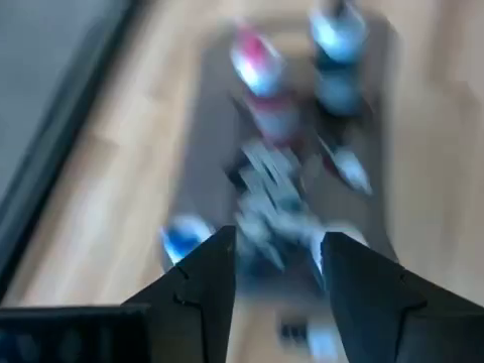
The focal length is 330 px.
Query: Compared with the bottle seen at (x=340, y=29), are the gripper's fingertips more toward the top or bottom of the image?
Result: bottom
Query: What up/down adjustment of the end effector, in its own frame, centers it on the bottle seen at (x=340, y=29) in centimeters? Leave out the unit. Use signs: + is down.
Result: -7.7
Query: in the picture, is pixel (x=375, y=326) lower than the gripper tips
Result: yes
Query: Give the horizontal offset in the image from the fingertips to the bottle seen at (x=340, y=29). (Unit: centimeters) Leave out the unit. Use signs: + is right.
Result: +4.6
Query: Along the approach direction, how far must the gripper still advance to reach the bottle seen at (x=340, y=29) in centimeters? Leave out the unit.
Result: 13.4
